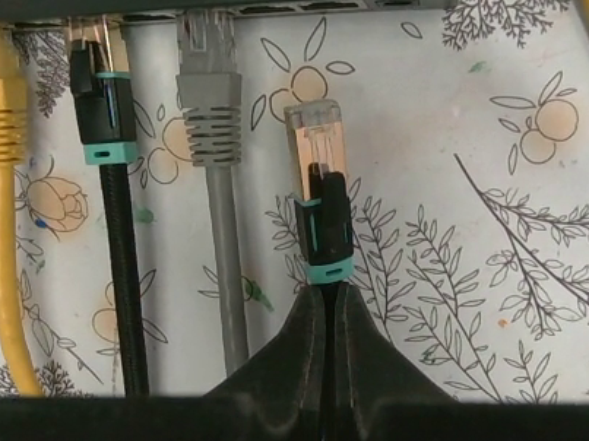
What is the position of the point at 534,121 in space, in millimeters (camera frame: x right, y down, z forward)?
(58, -24, 134)

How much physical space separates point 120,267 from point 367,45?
84mm

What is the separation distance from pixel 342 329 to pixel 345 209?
0.031m

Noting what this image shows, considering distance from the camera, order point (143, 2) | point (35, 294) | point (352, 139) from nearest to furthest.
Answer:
point (143, 2) < point (352, 139) < point (35, 294)

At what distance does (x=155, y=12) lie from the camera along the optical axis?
4.98 inches

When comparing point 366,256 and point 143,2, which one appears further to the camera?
point 366,256

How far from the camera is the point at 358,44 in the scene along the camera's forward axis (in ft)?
0.459

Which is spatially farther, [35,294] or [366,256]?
[35,294]

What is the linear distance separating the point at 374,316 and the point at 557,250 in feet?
0.165

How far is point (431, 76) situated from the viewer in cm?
13.8

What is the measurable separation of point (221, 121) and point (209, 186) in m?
0.018

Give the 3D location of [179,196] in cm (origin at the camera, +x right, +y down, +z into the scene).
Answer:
(-3.1, -0.7, 16.0)

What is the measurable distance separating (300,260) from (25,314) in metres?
0.089

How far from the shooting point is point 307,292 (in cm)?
13.4

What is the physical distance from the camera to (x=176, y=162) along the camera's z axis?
0.158 metres

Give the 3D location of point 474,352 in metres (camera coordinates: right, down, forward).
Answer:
(0.048, 0.035, 0.150)

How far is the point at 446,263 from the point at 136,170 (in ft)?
0.286

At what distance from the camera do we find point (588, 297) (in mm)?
140

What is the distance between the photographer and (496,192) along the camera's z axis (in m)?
0.140

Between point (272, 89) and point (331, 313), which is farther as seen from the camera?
point (272, 89)

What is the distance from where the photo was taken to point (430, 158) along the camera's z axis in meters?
0.142

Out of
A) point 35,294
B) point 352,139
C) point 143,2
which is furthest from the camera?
point 35,294

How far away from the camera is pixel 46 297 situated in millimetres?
177
